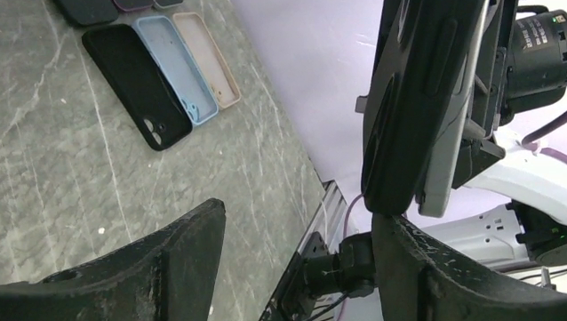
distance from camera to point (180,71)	54.5 centimetres
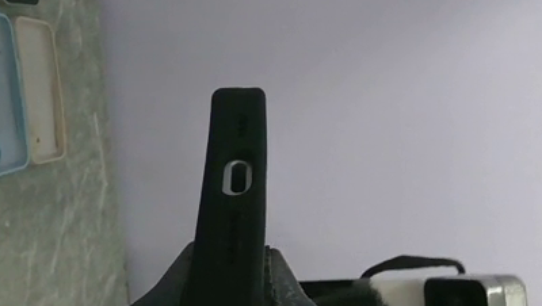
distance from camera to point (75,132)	71.5 centimetres
